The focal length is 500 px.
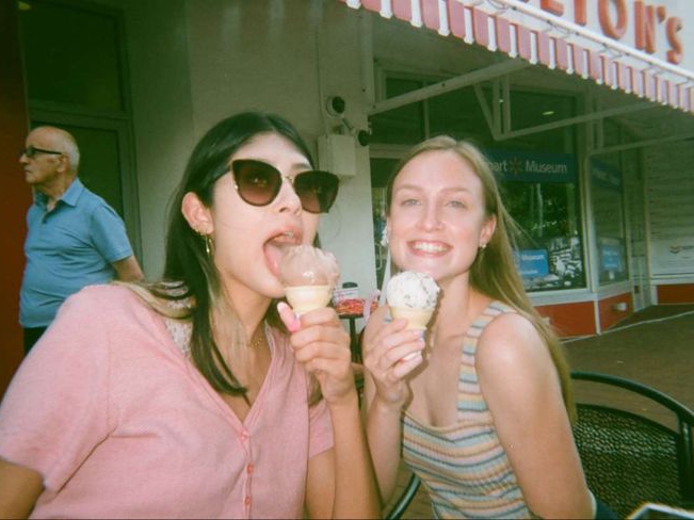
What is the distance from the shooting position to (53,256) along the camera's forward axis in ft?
11.2

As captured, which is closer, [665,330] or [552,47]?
[552,47]

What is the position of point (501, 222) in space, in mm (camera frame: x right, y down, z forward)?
(628, -154, 2041)

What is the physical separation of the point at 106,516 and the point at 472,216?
1491 millimetres

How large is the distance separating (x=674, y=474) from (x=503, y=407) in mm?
796

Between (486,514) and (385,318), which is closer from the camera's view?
(486,514)

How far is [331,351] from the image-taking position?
1410 mm

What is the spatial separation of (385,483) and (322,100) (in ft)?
16.8

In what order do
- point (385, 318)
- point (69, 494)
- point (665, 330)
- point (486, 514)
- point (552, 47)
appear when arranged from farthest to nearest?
point (665, 330)
point (552, 47)
point (385, 318)
point (486, 514)
point (69, 494)

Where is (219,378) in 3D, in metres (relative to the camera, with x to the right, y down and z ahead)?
(-0.38, 0.35, 1.47)

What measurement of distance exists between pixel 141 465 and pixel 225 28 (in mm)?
4938

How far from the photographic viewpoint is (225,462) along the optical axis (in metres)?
1.34

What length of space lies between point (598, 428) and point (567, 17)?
2.53 meters

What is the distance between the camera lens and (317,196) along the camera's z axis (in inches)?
69.5

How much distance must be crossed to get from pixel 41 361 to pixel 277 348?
0.76 metres

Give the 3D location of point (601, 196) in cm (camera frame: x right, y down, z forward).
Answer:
(534, -133, 1059)

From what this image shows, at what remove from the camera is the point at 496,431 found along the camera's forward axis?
5.17 feet

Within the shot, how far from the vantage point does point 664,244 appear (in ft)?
40.3

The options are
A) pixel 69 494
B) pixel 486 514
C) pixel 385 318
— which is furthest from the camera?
pixel 385 318

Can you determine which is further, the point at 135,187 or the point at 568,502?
the point at 135,187

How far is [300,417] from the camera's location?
1.62 m

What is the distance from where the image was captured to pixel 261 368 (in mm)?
1718

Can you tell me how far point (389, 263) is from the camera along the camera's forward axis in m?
2.85
